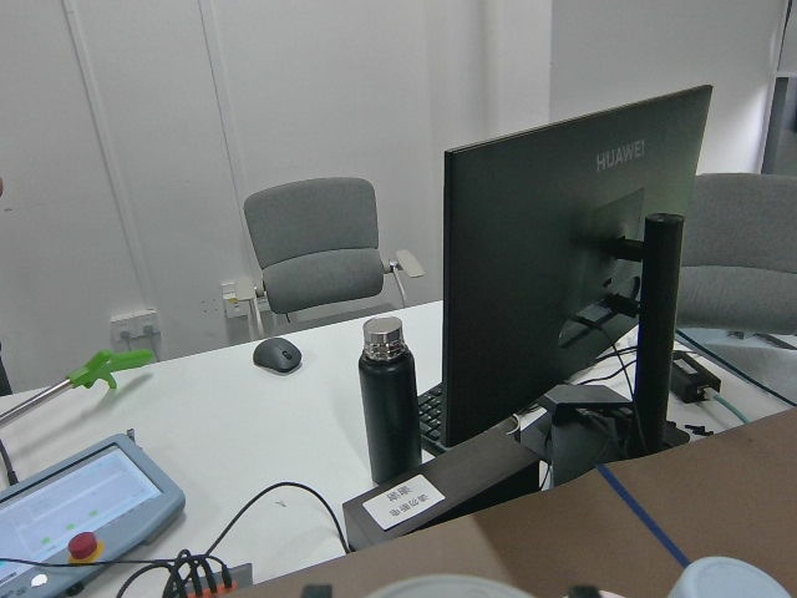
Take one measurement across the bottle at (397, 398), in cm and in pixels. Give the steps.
Physical size ~ 6.6 cm
Endpoints: (363, 401), (416, 397)
Size in pixels = sqrt((416 - 363)**2 + (401 - 397)**2) = 53 px
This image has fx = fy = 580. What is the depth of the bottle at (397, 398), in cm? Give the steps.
Distance from the camera = focal length * physical size / size in pixels = 580 * 6.6 / 53 = 72.2 cm
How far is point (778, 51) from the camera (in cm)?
199.8
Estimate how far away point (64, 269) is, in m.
2.12
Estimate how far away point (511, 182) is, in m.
0.53
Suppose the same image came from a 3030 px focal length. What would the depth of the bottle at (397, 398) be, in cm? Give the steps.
Distance from the camera = focal length * physical size / size in pixels = 3030 * 6.6 / 53 = 377.3 cm
